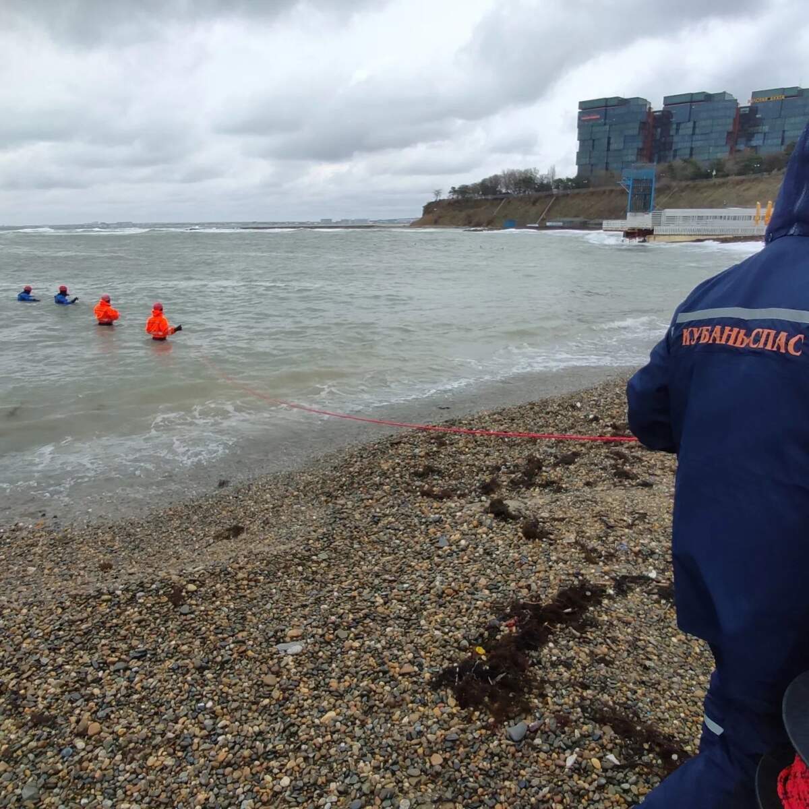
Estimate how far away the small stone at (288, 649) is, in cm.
382.4
